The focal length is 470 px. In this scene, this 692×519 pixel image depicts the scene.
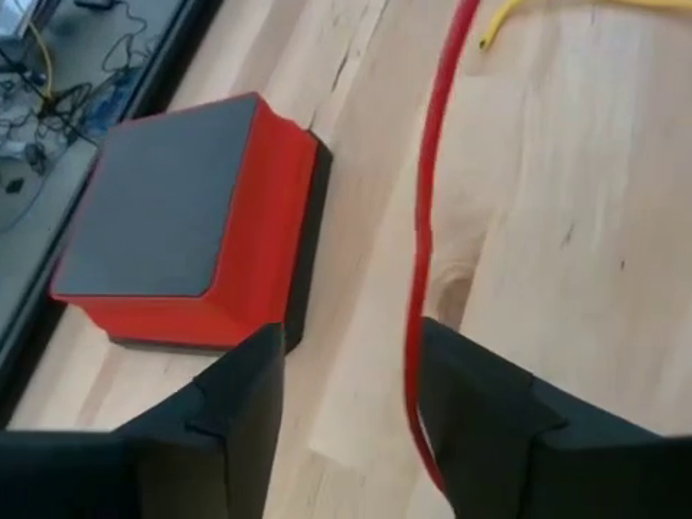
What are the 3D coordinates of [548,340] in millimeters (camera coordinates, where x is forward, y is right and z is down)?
(165, 69, 28)

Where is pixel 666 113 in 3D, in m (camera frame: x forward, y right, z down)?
(0.182, 0.118, -0.054)

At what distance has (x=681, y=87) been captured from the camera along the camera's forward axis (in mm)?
184

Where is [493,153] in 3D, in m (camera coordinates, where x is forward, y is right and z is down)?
(0.203, 0.062, -0.045)

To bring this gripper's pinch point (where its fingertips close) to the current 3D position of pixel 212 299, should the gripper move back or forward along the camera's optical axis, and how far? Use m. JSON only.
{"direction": "forward", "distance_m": 0.058}

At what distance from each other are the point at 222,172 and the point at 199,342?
7.8cm

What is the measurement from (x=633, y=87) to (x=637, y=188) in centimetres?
4.5

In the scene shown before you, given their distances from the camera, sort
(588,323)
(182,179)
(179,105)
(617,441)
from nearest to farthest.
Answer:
(617,441)
(588,323)
(182,179)
(179,105)

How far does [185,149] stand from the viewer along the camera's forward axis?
0.20 meters

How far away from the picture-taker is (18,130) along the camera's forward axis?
6.703 ft

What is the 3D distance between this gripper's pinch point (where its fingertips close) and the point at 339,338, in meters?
0.09

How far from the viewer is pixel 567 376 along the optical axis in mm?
158

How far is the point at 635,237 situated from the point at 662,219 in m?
0.01

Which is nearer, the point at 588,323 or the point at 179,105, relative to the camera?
the point at 588,323

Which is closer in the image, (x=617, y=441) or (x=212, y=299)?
(x=617, y=441)

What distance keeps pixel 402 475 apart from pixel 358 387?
0.04m

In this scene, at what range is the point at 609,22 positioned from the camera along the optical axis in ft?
0.68

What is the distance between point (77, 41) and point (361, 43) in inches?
97.85

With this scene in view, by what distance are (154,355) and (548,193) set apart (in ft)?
0.64

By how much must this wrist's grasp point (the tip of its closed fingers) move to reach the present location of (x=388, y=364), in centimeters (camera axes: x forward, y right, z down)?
(7.2, 1.5, 2.0)

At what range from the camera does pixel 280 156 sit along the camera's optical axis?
203mm

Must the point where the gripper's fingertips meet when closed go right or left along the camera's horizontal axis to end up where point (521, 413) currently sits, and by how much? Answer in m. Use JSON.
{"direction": "right", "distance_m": 0.023}

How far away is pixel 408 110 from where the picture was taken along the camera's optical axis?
0.23 metres

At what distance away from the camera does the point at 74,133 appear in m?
1.83

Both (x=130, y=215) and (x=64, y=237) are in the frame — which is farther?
(x=64, y=237)

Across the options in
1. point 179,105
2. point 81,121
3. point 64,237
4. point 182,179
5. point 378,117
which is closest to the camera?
point 182,179

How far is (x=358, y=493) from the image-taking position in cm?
16.6
